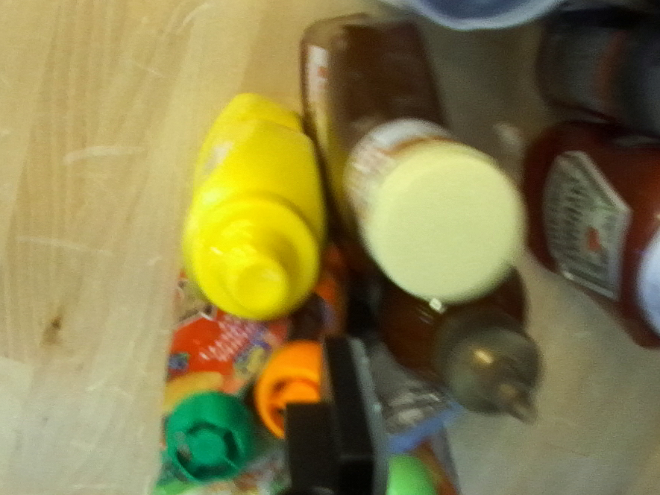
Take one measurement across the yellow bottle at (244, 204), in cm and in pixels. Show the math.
True size ≈ 4.5 cm
Endpoints: (194, 196), (324, 219)
Size in pixels = sqrt((324 - 194)^2 + (219 - 196)^2) = 132 px
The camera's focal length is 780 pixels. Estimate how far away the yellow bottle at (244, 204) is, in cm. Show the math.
Depth = focal length * true size / size in pixels = 780 * 4.5 / 132 = 26.6 cm
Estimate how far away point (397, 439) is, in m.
0.294
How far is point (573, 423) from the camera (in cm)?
44.1
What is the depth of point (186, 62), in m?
0.353
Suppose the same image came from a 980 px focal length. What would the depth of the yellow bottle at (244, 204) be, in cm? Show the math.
Depth = focal length * true size / size in pixels = 980 * 4.5 / 132 = 33.4 cm
